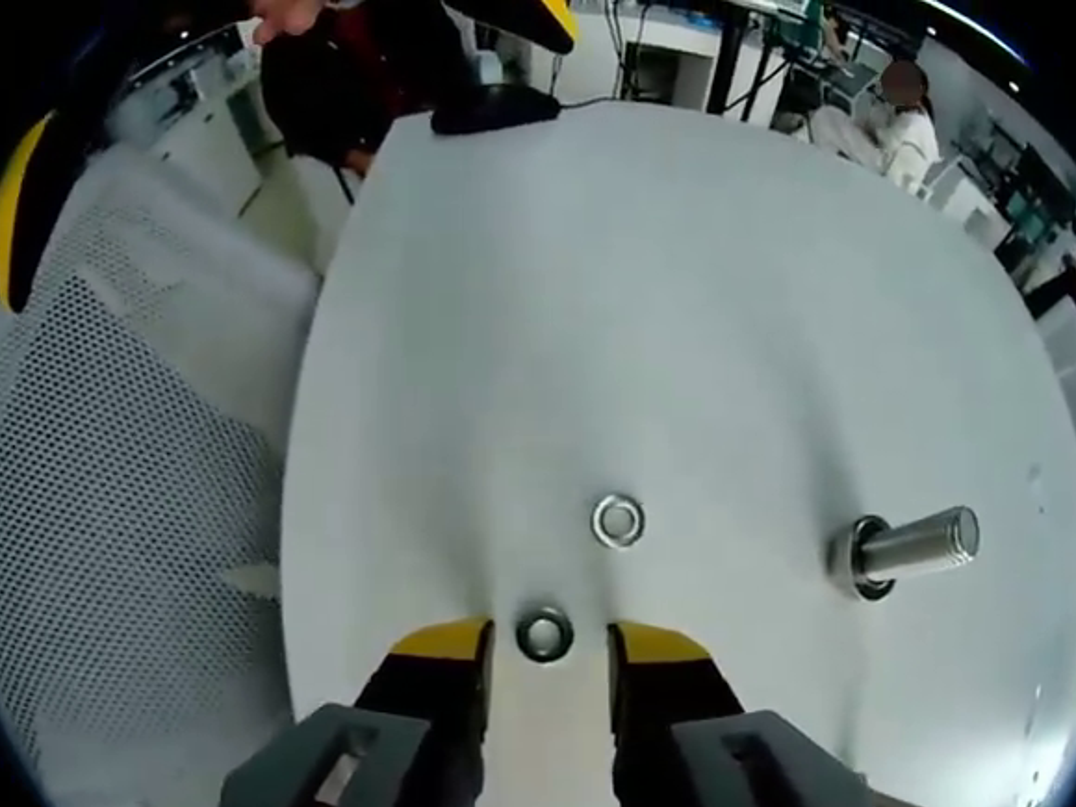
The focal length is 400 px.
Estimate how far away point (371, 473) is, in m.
0.141
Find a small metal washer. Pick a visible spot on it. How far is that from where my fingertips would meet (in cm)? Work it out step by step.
Where the fingertips would meet: pixel (544, 634), depth: about 12.5 cm
Small metal washer: pixel (624, 505), depth: about 13.4 cm
Ahead = object depth - fingertip depth = 13.4 - 12.5 = 0.9 cm
Right of the fingertips: about 2.8 cm
Down from the fingertips: about -4.4 cm
Total distance = sqrt(ahead^2 + right^2 + down^2) = sqrt(0.9^2 + 2.8^2 + (-4.4)^2) = 5.3 cm
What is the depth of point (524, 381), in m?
0.152
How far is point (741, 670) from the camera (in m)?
0.111
